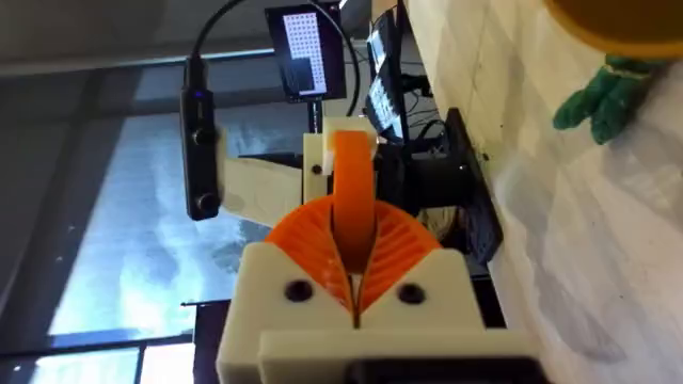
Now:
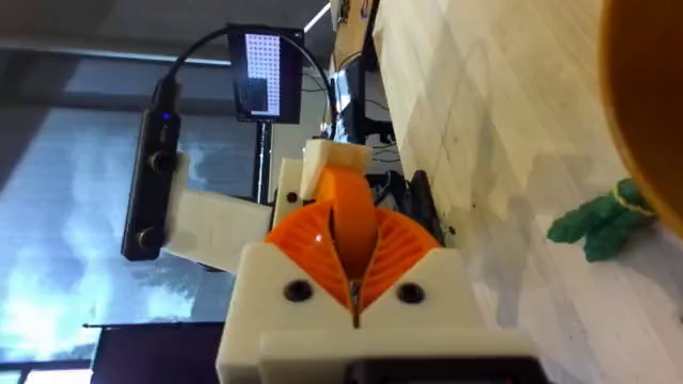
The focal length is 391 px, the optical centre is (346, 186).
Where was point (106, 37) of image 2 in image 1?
[161, 45]
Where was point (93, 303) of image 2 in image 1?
[188, 285]
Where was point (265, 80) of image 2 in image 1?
[308, 59]
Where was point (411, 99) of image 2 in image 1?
[439, 40]
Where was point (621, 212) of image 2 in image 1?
[615, 83]
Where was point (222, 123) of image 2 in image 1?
[275, 108]
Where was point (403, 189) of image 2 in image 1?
[439, 131]
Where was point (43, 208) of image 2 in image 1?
[134, 207]
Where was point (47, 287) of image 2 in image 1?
[148, 275]
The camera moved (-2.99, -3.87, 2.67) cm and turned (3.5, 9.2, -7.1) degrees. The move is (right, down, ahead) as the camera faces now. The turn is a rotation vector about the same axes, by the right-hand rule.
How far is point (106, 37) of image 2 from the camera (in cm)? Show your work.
In image 1: (161, 45)
Lens distortion: small
Corrected for the turn = (161, 45) rotated by (-3.5, -9.2, 7.1) degrees = (102, 33)
Disparity in x = 102 - 106 = -4 px, too small to triangulate
Estimated depth ≈ 260.4 cm
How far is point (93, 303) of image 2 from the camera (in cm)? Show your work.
In image 1: (188, 285)
Lens distortion: small
Corrected for the turn = (188, 285) rotated by (-3.5, -9.2, 7.1) degrees = (91, 294)
Disparity in y = 294 - 303 = -9 px, too small to triangulate
Estimated depth ≈ 212.3 cm
